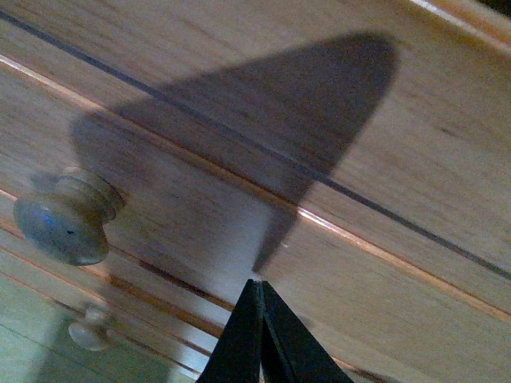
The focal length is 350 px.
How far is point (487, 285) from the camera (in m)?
0.074
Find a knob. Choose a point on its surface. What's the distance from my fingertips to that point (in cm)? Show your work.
Where the fingertips would meet: at (255, 292), depth ≈ 10.0 cm
Knob: at (62, 222), depth ≈ 8.3 cm
Ahead = object depth − fingertip depth = 8.3 − 10.0 = -1.7 cm
Right of the fingertips ≈ -4.7 cm
Down from the fingertips ≈ -2.0 cm
Straight-line distance = √(ahead² + right² + down²) = √((-1.7)² + (-4.7)² + (-2.0)²) = 5.4 cm
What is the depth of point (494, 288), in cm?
7.4
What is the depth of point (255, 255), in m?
0.094
